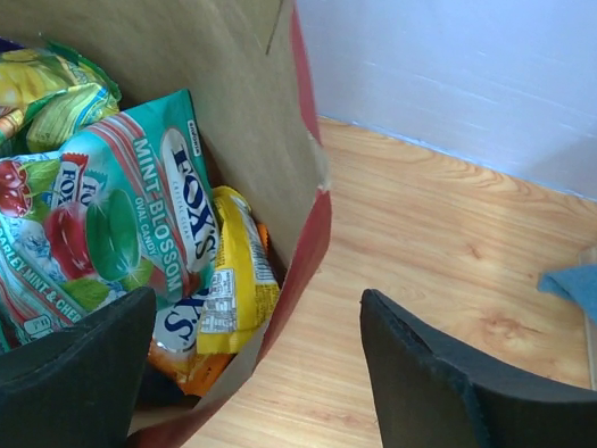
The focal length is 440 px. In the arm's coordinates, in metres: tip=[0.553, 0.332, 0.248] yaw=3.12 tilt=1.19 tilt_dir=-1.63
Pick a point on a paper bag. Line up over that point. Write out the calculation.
Paper bag: at (214, 34)
Spot straight below the gripper: (241, 342)
Offset right in the picture ≈ -0.021 m
Offset up in the picture ≈ 0.146 m
Picture right, in the arm's axes = (cos(yaw), sin(yaw)) = (cos(3.12), sin(3.12)) = (-1.000, 0.022)
Picture up, in the arm's axes = (-sin(yaw), cos(yaw)) = (-0.022, -1.000)
Move = offset right × picture right + offset up × picture up = -0.021 × (-1.000, 0.022) + 0.146 × (-0.022, -1.000) = (0.018, -0.146) m
Goal = tip + move = (0.553, 0.332) + (0.018, -0.146) = (0.571, 0.186) m
Length of the move = √(0.018² + (-0.146)²) = 0.147 m
Already lined up (within 0.02 m)? 0.147 ≥ 0.02, so no
